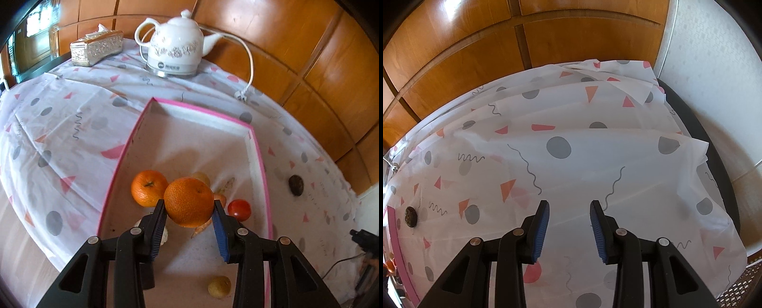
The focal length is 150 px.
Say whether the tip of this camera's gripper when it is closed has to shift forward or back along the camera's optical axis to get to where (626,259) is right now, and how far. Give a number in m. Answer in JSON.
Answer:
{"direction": "back", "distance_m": 0.077}

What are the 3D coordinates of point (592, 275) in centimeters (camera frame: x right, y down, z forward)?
(2.7, 13.0, 13.4)

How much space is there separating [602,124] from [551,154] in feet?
0.33

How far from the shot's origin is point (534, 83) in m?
0.28

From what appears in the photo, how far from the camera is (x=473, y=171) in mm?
201

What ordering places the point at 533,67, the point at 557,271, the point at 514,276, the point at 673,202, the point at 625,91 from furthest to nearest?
the point at 533,67 > the point at 625,91 > the point at 673,202 > the point at 557,271 > the point at 514,276

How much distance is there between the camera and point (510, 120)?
227mm

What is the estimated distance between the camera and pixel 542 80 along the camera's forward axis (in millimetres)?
281

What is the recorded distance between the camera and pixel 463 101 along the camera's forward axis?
0.866 feet

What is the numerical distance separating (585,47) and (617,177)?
0.31 metres

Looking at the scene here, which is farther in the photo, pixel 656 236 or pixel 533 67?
pixel 533 67

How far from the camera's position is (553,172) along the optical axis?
7.51 inches

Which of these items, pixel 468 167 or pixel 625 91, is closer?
pixel 468 167

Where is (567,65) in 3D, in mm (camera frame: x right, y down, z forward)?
(-5, -221, 270)

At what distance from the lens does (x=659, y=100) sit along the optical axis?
0.803 ft

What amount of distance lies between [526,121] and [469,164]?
0.12 metres

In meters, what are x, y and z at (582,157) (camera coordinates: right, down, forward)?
(0.017, -0.009, 0.178)

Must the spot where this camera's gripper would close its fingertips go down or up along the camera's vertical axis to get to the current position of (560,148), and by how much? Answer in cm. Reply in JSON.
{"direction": "up", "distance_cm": 5.7}

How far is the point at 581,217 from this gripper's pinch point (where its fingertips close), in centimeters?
4.6

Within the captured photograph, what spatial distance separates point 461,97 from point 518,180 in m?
0.29

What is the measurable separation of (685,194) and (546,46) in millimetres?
383

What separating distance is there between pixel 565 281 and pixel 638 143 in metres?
0.18

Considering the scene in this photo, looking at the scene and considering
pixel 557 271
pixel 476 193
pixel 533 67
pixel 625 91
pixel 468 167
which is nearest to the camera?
pixel 557 271

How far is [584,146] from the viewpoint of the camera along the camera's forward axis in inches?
6.69

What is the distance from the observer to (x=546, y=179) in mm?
189

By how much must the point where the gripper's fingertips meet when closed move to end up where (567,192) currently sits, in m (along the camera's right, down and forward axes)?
(-0.004, -0.002, 0.050)
